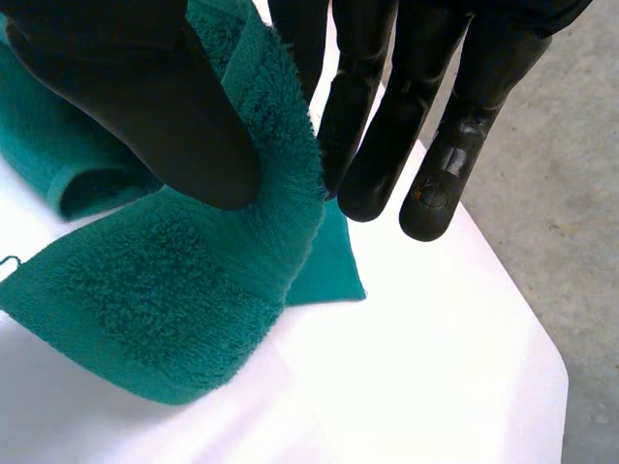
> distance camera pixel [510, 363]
559 millimeters
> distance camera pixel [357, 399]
366 millimeters
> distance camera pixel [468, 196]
708 millimeters
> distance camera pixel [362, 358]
395 millimeters
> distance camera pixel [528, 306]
692 millimeters
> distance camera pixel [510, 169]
653 millimeters
